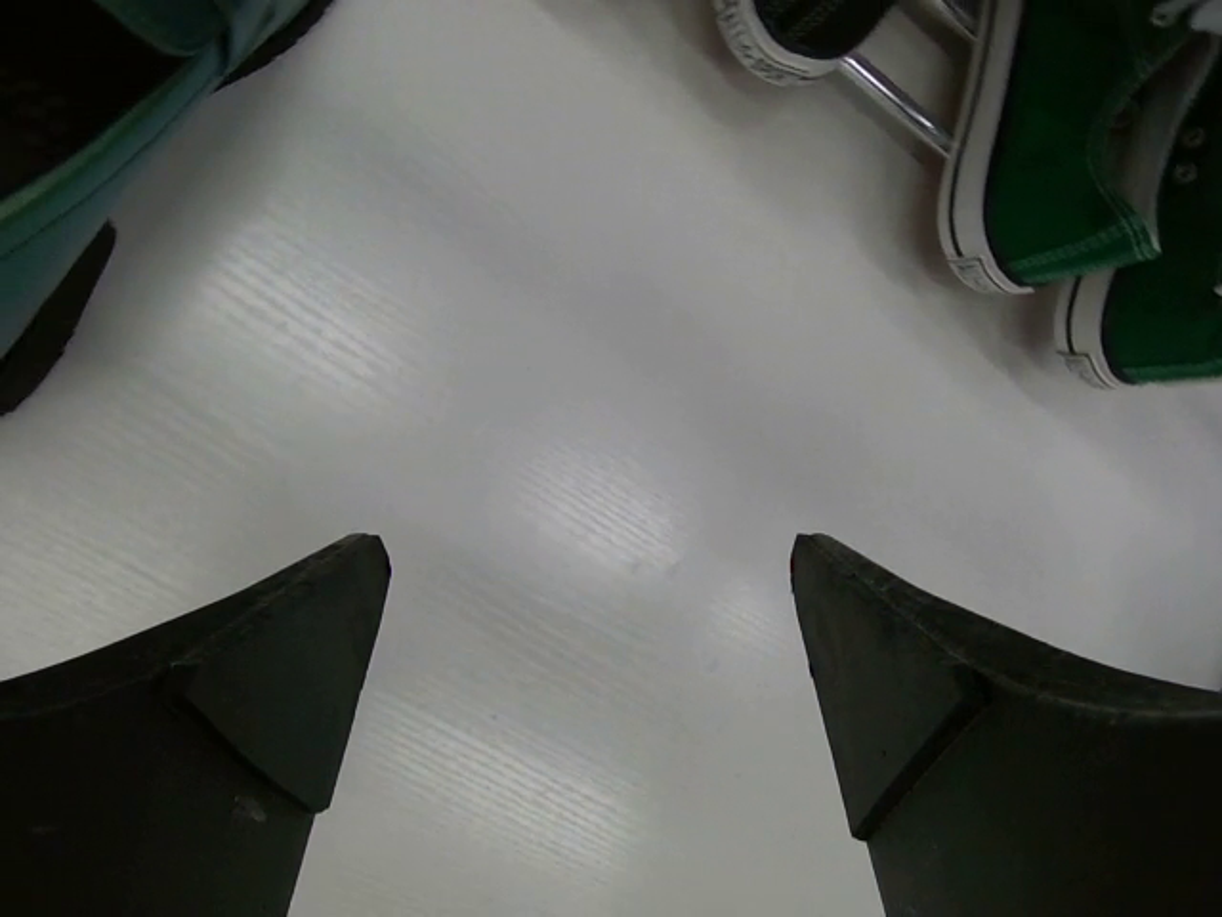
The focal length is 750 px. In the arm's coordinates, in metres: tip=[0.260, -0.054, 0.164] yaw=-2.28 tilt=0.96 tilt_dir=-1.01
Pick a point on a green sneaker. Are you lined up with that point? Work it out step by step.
Green sneaker: pixel (62, 96)
Spot straight below the gripper: (446, 516)
Error right in the picture ≈ -0.115 m
Error up in the picture ≈ 0.122 m
Picture right, in the arm's axes = (cos(yaw), sin(yaw)) = (cos(-2.28), sin(-2.28)) = (-0.651, -0.759)
Picture up, in the arm's axes = (-sin(yaw), cos(yaw)) = (0.759, -0.651)
Move = error right × picture right + error up × picture up = -0.115 × (-0.651, -0.759) + 0.122 × (0.759, -0.651) = (0.167, 0.008) m
Goal = tip + move = (0.260, -0.054) + (0.167, 0.008) = (0.427, -0.046) m
Length of the move = √(0.167² + 0.008²) = 0.167 m
Lined up (within 0.02 m)? 0.167 ≥ 0.02, so no
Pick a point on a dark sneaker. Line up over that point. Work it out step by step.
Dark sneaker: pixel (1142, 323)
Spot straight below the gripper: (446, 516)
Error right in the picture ≈ 0.296 m
Error up in the picture ≈ 0.082 m
Picture right, in the arm's axes = (cos(yaw), sin(yaw)) = (cos(-2.28), sin(-2.28)) = (-0.651, -0.759)
Picture up, in the arm's axes = (-sin(yaw), cos(yaw)) = (0.759, -0.651)
Move = error right × picture right + error up × picture up = 0.296 × (-0.651, -0.759) + 0.082 × (0.759, -0.651) = (-0.130, -0.278) m
Goal = tip + move = (0.260, -0.054) + (-0.130, -0.278) = (0.130, -0.332) m
Length of the move = √((-0.130)² + (-0.278)²) = 0.307 m
Lined up before moving (within 0.02 m)? 0.307 ≥ 0.02, so no
